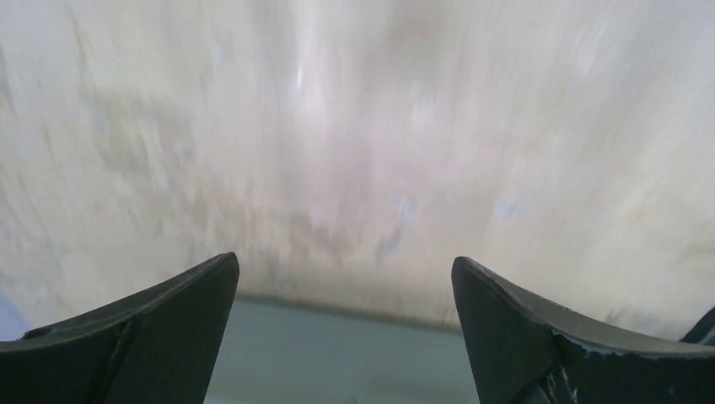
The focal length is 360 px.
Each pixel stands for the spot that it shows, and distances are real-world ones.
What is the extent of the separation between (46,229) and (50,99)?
0.489 feet

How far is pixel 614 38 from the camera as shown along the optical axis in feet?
0.604

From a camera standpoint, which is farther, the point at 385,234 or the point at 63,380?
the point at 385,234

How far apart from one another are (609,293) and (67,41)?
0.424 metres

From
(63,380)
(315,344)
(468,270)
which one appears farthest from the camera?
(315,344)

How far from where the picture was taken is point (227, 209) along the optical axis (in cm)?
28.9

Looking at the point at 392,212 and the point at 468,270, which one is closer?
the point at 468,270

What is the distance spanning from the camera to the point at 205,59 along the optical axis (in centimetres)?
21.9

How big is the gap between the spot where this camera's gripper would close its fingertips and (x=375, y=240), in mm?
141

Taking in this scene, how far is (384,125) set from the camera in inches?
9.04

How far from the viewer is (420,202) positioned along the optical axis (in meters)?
0.261

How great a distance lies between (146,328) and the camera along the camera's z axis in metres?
0.084

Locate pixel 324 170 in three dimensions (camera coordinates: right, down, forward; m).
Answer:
(-0.026, -0.023, 0.255)

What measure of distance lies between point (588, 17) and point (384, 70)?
106 mm

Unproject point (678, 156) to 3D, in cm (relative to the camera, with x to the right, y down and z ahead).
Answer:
(19.0, -2.8, 21.6)

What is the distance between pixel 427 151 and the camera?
236 millimetres

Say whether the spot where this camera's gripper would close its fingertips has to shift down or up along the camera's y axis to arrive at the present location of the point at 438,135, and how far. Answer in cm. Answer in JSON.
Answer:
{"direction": "up", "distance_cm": 6.7}

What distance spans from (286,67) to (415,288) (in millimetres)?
205

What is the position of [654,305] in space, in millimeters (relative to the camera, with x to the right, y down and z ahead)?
(235, 82, 289)

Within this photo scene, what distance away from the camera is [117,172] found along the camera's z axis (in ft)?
0.926

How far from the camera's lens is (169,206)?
0.972 feet

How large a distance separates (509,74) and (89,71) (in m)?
0.262

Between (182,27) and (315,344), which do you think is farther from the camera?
(315,344)

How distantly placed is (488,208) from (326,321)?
182 millimetres

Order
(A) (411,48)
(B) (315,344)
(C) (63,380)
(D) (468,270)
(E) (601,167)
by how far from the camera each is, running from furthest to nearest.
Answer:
(B) (315,344)
(E) (601,167)
(A) (411,48)
(D) (468,270)
(C) (63,380)

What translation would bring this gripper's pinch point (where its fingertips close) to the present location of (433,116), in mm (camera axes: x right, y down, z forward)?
(51, -77, 73)

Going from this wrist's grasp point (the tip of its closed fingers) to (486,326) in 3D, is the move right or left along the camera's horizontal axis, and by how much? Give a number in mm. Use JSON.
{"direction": "right", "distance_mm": 45}
